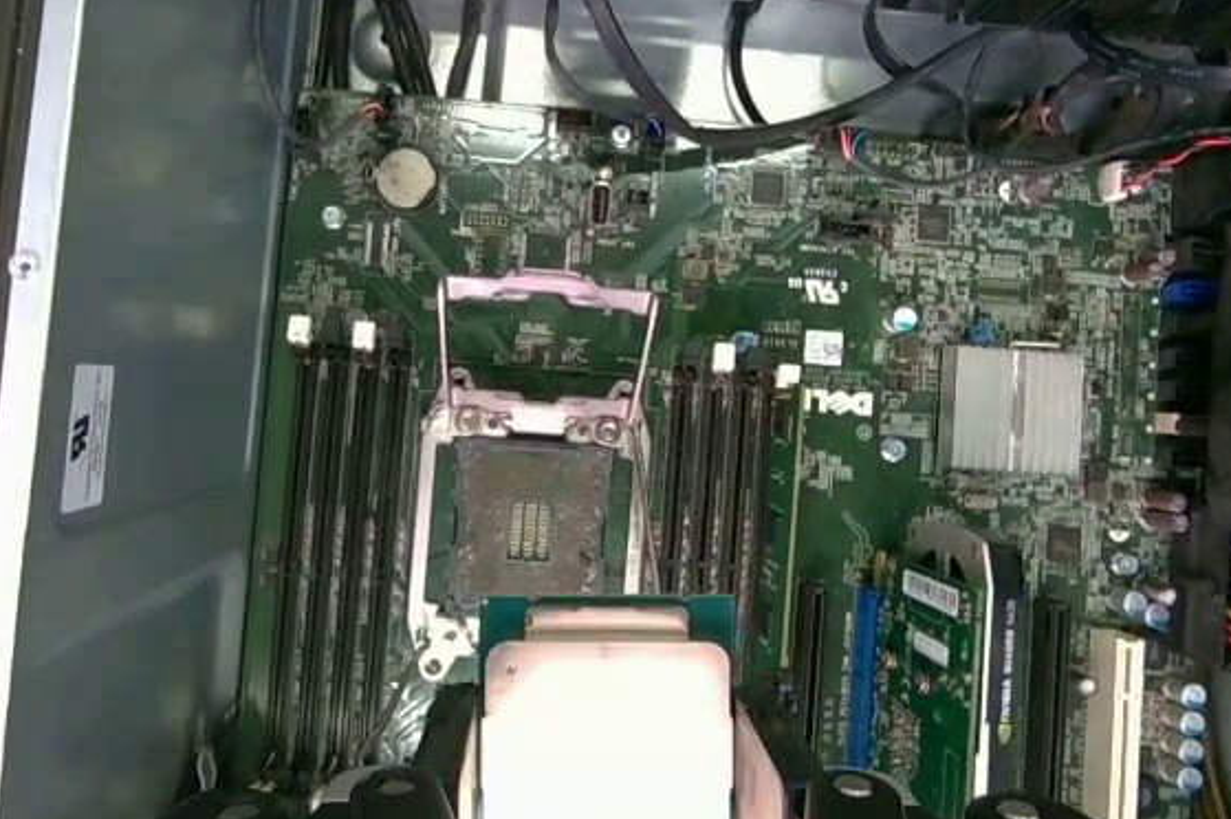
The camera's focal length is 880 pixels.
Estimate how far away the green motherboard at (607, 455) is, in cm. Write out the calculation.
True span ≈ 29.8 cm
Edge pixels: (263, 434), (1138, 489)
Apparent span = √((1138 − 263)² + (489 − 434)²) = 877 px
Distance = focal length × true span / apparent span = 880 × 29.8 / 877 = 29.9 cm
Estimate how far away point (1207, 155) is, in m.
0.286
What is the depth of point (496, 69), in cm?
31.3
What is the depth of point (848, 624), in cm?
29.2
